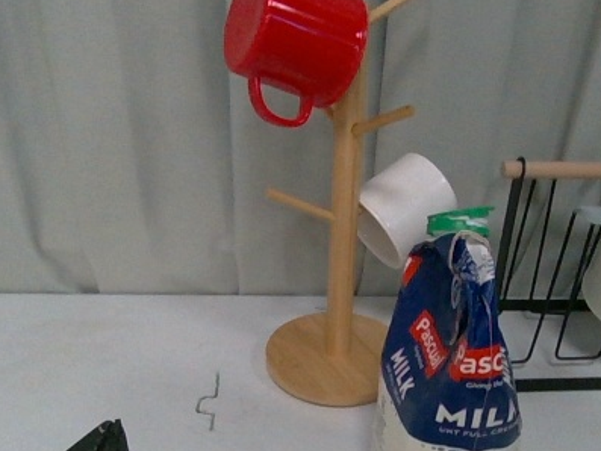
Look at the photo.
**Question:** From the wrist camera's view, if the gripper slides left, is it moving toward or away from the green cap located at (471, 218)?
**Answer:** Away from.

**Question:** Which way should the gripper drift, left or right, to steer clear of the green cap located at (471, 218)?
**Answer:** Left.

